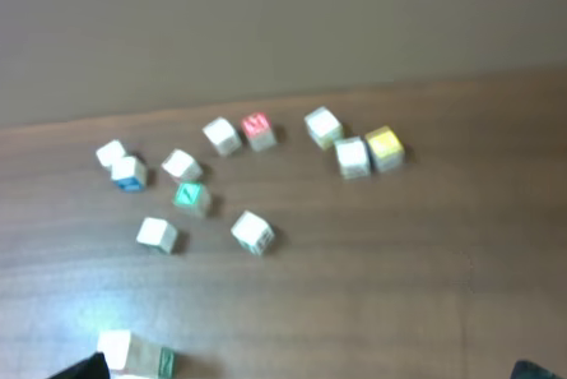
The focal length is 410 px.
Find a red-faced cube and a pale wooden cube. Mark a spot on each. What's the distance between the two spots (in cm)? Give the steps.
Red-faced cube: pixel (256, 126), depth ~ 52.2 cm
Pale wooden cube: pixel (219, 132), depth ~ 52.9 cm
Offset in the image plane ~ 4.8 cm
Depth offset = 52.9 - 52.2 = 0.7 cm
Distance = sqrt(offset in the image plane**2 + depth offset**2) = sqrt(4.8**2 + 0.7**2) = 4.9 cm
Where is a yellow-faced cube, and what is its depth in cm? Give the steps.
Pixel: (381, 139)
Edges: (378, 129), (393, 167)
Size in the image = sqrt((393 - 378)**2 + (167 - 129)**2) = 41 px
Actual size ~ 4.8 cm
Depth = focal length * actual size / size in the image = 410 * 4.8 / 41 = 48.0 cm
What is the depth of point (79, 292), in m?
0.49
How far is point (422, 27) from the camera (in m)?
0.48
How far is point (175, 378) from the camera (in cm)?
42.5
